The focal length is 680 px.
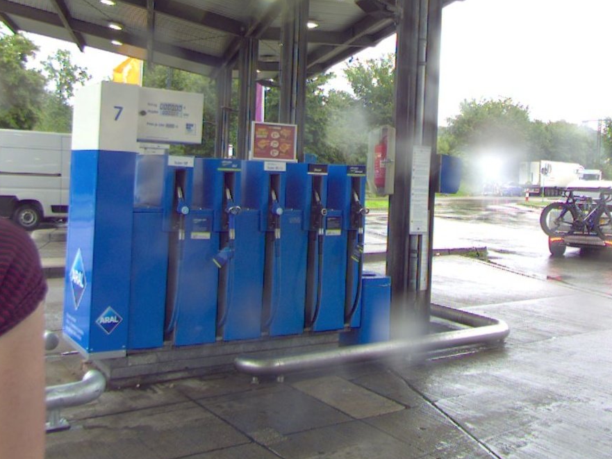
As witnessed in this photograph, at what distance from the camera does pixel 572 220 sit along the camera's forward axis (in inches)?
509

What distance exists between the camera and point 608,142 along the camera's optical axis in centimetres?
7659

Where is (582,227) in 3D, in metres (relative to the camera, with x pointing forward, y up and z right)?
(12.72, 0.06, 5.63)

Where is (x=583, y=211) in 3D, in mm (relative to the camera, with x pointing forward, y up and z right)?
(12954, 353, 5756)

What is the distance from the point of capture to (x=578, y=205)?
13.2 meters

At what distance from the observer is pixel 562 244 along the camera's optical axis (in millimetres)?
12976

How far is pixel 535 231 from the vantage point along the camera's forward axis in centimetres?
1313

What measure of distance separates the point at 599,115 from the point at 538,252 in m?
72.9

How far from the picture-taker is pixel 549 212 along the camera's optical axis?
13178 millimetres

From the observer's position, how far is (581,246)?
1277 cm

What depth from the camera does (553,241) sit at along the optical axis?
42.9 feet

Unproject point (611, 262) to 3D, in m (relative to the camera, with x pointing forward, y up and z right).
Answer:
(12.58, -0.56, 6.10)

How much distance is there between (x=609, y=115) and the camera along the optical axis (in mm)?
76243
